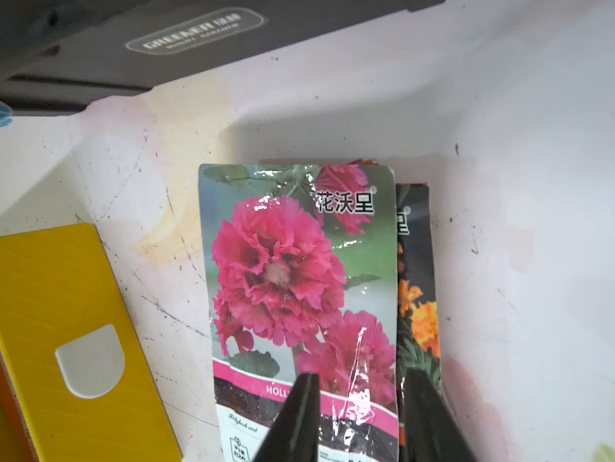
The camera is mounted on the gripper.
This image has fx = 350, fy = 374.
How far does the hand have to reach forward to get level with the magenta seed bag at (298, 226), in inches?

3.0 in

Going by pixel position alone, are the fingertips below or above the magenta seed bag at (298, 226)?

below

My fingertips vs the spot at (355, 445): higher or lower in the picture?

higher

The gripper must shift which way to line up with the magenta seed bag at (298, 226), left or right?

left

